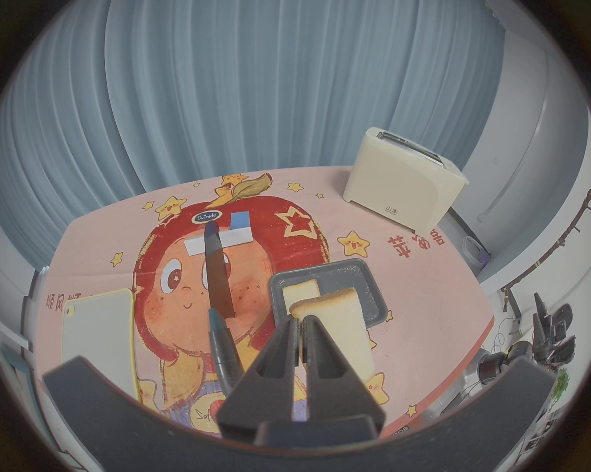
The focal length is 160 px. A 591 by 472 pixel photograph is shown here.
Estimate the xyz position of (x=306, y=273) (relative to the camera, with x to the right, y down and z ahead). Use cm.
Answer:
(1.7, 5.5, 23.6)

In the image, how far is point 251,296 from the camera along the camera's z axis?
0.217 metres

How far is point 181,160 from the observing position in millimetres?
747

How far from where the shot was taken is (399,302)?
0.221 meters

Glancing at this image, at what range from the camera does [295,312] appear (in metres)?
0.084

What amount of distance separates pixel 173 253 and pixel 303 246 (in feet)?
0.781

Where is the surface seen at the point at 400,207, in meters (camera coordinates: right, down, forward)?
(0.223, -0.061, 0.301)

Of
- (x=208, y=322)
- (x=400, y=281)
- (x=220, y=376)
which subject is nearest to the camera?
(x=220, y=376)

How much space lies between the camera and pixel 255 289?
8.84 inches

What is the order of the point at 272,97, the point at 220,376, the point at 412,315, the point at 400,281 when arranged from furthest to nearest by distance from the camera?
1. the point at 272,97
2. the point at 400,281
3. the point at 412,315
4. the point at 220,376

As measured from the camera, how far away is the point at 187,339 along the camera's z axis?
0.550 feet

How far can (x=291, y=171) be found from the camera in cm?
44.6

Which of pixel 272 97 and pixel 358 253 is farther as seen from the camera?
pixel 272 97

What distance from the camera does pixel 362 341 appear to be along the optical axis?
0.283ft

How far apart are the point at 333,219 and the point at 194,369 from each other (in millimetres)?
343

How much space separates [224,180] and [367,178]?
1.162 ft

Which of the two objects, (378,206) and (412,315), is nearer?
(412,315)

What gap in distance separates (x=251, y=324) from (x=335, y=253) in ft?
0.577

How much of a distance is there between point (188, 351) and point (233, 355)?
9.6cm

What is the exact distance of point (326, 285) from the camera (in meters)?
0.230

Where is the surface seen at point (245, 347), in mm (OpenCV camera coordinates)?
(-62, 141, 173)

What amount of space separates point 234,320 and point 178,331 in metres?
0.085

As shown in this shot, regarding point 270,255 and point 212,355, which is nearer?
point 212,355
